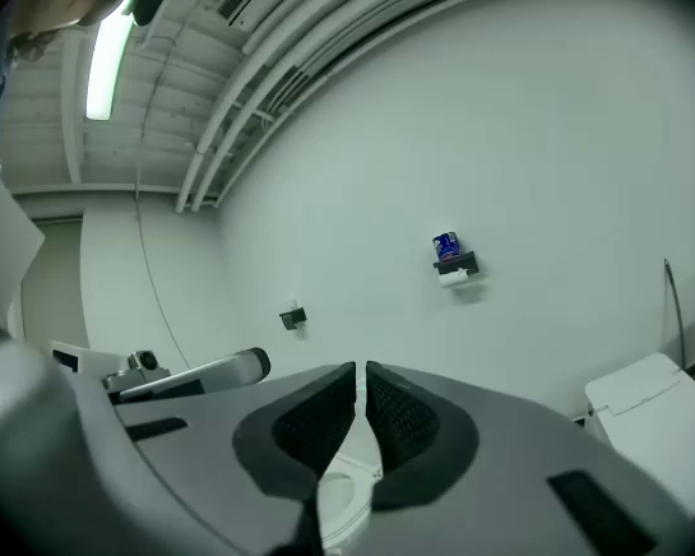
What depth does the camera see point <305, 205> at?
Measured from the camera, point <305, 205> is 1.238 m away.
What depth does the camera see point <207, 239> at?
Measured from the camera, point <207, 239> is 2.005 m away.
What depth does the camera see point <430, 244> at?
Measured from the camera, point <430, 244> is 0.823 m away.
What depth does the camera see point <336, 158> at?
Measured from the camera, point <336, 158> is 1.050 m away.
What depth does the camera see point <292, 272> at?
Measured from the camera, point <292, 272> is 1.390 m away.
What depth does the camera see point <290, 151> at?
Measured from the camera, point <290, 151> is 1.270 m away.
